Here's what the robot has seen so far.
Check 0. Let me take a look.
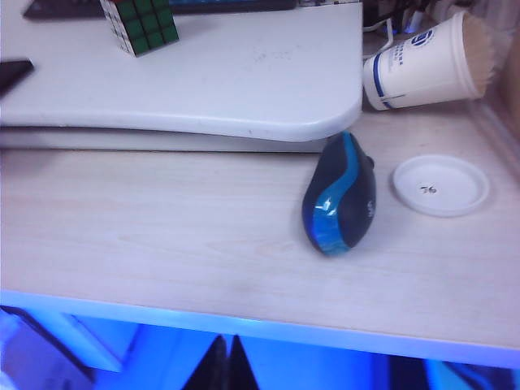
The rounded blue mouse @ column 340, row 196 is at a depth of 23.2 cm.
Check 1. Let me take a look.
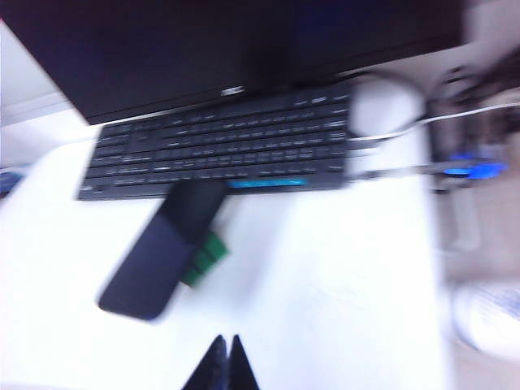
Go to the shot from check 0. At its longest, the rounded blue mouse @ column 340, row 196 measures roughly 8.0 cm.
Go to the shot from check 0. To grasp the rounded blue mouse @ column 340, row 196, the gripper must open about 4.6 cm.
